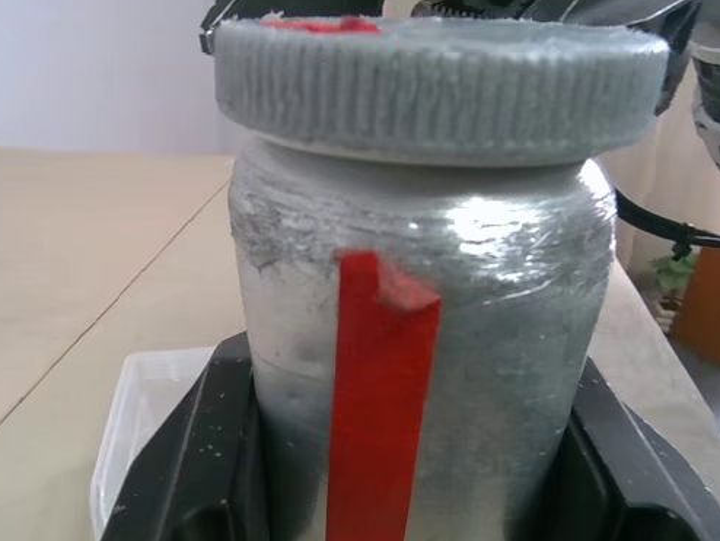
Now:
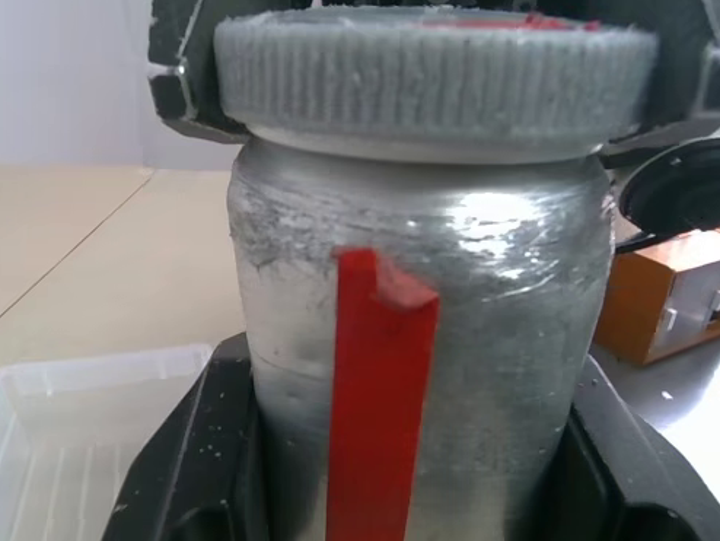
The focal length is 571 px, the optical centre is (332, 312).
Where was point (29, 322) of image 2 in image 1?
[142, 309]
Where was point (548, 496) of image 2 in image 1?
on the gripper
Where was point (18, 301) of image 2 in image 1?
[129, 288]
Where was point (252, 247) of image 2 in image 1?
on the gripper
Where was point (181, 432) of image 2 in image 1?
on the gripper
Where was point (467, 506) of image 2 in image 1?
on the gripper
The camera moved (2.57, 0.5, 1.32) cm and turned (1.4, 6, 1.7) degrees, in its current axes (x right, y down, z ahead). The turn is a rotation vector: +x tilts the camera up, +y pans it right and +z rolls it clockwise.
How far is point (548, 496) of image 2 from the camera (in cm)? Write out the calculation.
In image 1: it moves with the camera, so can't triangulate
Estimated depth ≈ 7.2 cm
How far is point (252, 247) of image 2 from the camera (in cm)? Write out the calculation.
In image 1: it moves with the camera, so can't triangulate
Estimated depth ≈ 6.2 cm
